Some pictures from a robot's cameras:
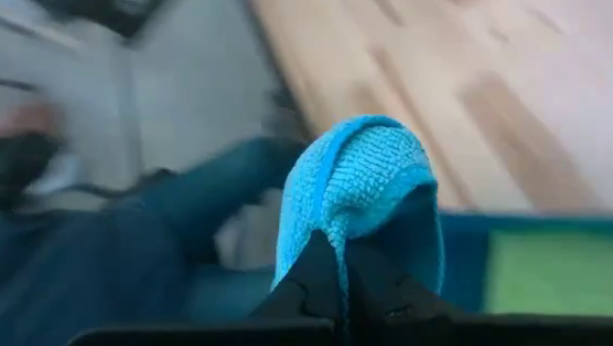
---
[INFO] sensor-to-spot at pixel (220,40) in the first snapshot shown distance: 152.2 centimeters
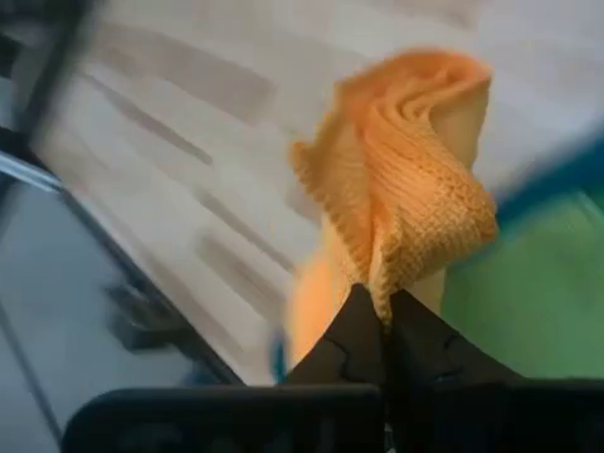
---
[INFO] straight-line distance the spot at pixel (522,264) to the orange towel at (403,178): 16.1 centimeters
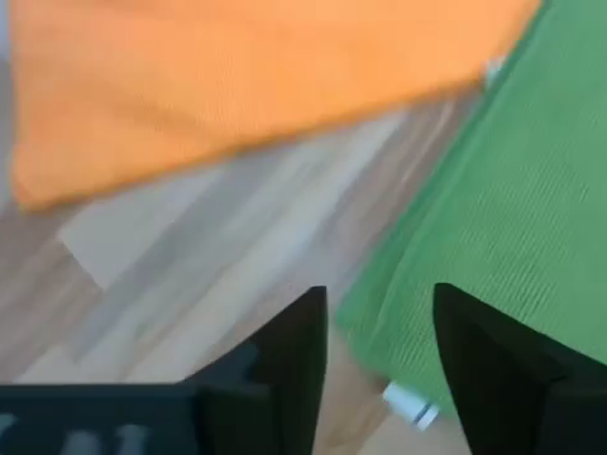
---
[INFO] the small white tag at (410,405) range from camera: 15.6 centimeters
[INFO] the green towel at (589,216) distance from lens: 16.2 centimeters
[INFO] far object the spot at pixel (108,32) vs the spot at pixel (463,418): the spot at pixel (108,32)
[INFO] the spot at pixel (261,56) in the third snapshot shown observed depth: 22.0 centimeters
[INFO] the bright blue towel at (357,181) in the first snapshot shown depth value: 10.5 centimeters
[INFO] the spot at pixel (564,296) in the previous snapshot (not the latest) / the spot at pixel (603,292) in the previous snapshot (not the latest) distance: 1.9 centimeters
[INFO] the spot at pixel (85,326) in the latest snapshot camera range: 19.5 centimeters
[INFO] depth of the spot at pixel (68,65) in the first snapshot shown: 211.8 centimeters
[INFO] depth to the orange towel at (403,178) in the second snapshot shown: 11.3 centimeters
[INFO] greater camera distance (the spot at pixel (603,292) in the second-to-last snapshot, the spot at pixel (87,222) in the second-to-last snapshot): the spot at pixel (87,222) in the second-to-last snapshot
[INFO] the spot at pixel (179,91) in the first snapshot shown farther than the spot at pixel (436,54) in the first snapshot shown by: 123.8 centimeters
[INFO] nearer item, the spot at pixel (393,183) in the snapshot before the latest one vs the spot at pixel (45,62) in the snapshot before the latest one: the spot at pixel (393,183) in the snapshot before the latest one
